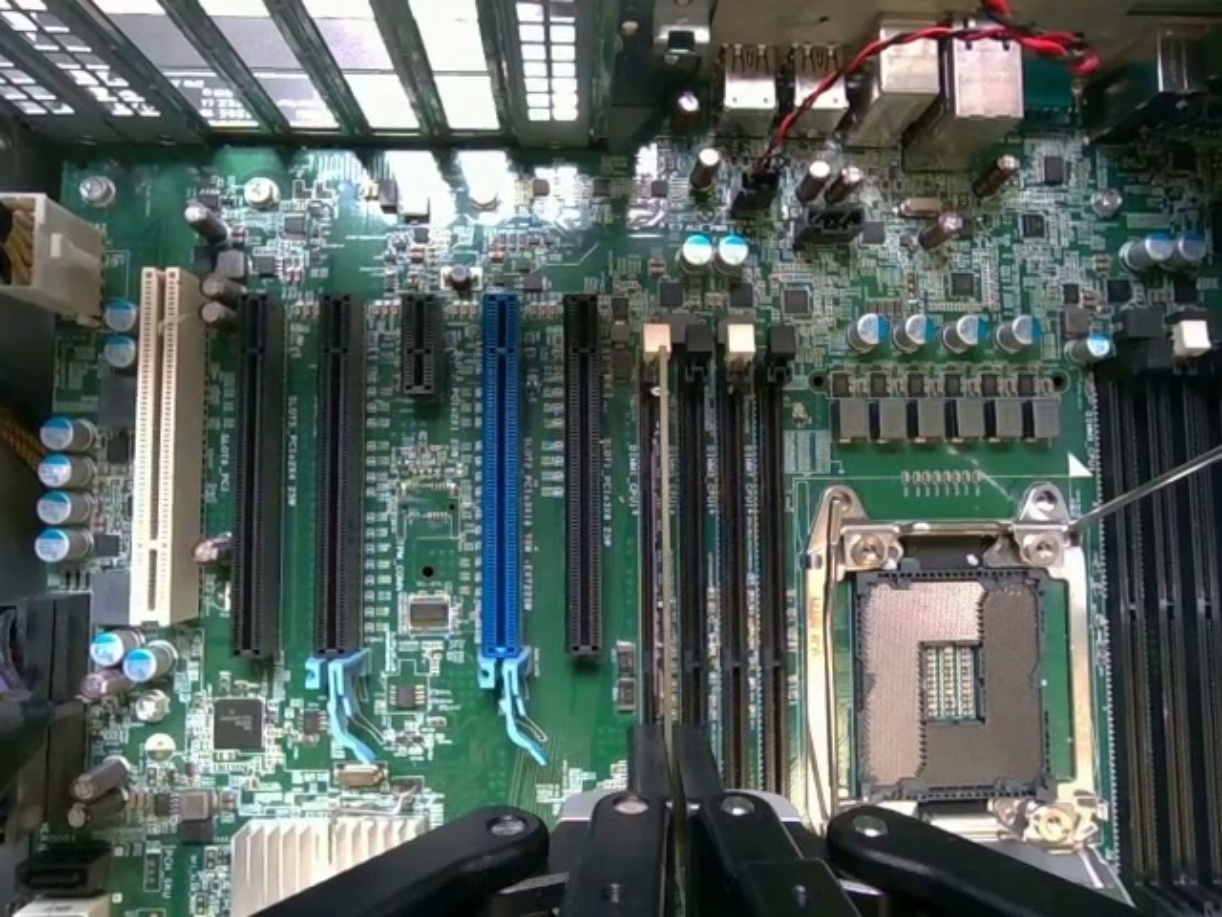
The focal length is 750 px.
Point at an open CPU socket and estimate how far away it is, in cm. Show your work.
Position in the image: (953, 660)
Endpoints: (806, 679), (1091, 679)
Apparent size = 1091 - 806 = 285 px
Real size ≈ 7.7 cm
Distance = focal length * real size / apparent size = 750 * 7.7 / 285 = 20.3 cm
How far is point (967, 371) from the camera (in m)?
0.202
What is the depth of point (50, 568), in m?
0.188
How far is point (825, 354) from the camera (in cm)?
20.1
